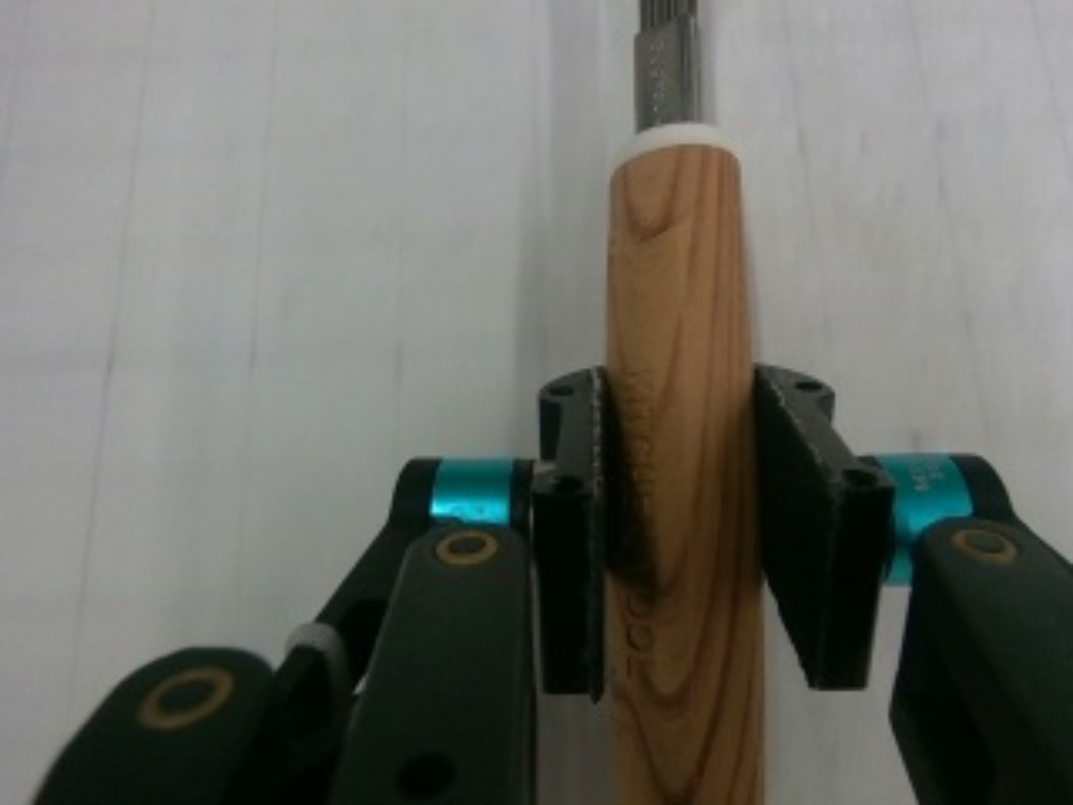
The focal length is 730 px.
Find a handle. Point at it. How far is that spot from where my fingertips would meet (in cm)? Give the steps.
Where the fingertips would meet: pixel (660, 444), depth ≈ 11.2 cm
Handle: pixel (685, 571), depth ≈ 8.0 cm
Ahead = object depth - fingertip depth = 8.0 - 11.2 = -3.2 cm
Right of the fingertips ≈ 0.0 cm
Down from the fingertips ≈ 1.2 cm
Total distance = √(ahead² + right² + down²) = √((-3.2)² + 0.0² + 1.2²) = 3.4 cm
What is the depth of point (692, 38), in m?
0.101
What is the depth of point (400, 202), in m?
0.126
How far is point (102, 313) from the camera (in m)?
0.121
